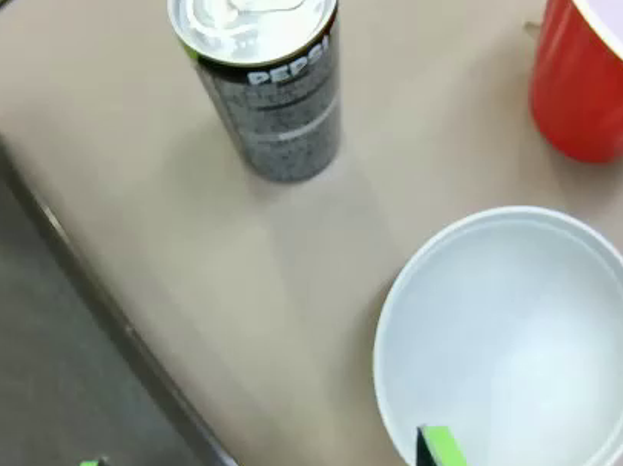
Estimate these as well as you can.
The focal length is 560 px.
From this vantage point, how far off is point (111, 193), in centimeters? 24.9 centimeters.
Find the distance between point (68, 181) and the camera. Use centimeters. 24.8 centimeters.
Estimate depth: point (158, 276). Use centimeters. 24.2 centimeters.
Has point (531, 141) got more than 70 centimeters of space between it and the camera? No.
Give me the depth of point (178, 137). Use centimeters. 25.7 centimeters.
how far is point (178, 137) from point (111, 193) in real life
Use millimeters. 42 millimeters.
